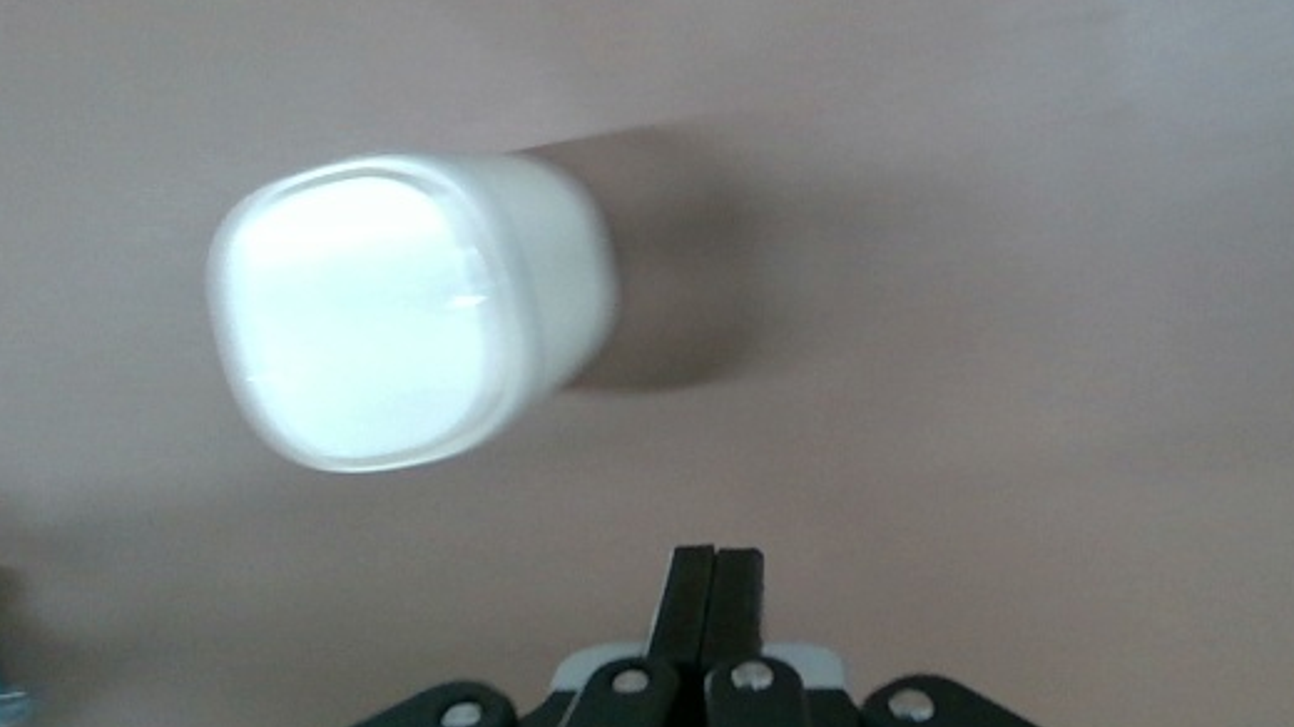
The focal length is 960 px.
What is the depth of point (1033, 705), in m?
0.502
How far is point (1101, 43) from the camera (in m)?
0.456
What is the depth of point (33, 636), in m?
0.613
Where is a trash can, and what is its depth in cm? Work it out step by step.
Position in the image: (406, 307)
Edges: (379, 156), (453, 453)
Size in pixels = √((453 - 379)² + (453 - 156)²) = 306 px
Actual size ≈ 12.2 cm
Depth = focal length · actual size / size in pixels = 960 · 12.2 / 306 = 38.3 cm
